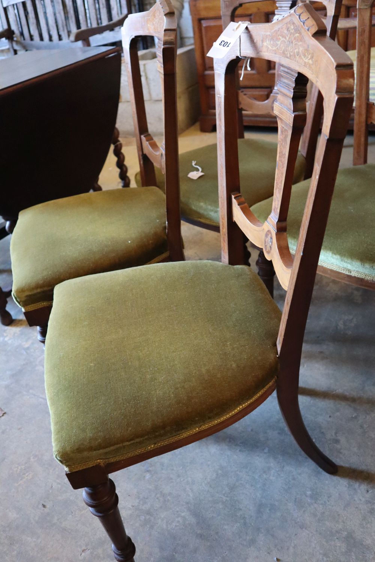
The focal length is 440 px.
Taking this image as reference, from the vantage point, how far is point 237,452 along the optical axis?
107 cm

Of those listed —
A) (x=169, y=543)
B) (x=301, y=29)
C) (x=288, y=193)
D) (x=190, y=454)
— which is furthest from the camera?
(x=190, y=454)

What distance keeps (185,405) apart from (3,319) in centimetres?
112

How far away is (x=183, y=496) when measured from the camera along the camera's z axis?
39.0 inches

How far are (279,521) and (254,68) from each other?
2.60 m

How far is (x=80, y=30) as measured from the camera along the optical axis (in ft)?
7.48

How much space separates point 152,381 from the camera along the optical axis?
2.30ft

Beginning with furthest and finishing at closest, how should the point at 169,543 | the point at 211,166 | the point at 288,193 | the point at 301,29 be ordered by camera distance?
1. the point at 211,166
2. the point at 169,543
3. the point at 288,193
4. the point at 301,29

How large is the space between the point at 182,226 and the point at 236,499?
53.3 inches

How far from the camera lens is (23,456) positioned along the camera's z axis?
1.13m

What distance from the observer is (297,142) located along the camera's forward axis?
2.38 feet

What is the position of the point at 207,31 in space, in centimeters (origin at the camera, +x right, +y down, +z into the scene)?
(12, -156, 275)

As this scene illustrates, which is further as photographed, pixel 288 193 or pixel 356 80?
pixel 356 80

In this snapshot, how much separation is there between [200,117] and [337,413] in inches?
99.7

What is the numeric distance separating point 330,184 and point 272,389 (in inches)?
15.0

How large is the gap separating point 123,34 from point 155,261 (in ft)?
2.11

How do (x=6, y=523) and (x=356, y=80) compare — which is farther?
(x=356, y=80)

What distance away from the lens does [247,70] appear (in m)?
2.69

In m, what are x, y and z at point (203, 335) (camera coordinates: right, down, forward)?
(0.03, 0.10, 0.77)

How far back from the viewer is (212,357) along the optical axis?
0.73m

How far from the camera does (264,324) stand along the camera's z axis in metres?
0.80

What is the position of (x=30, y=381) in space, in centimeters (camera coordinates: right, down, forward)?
(-48, 31, 134)

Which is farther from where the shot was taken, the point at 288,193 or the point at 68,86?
the point at 68,86
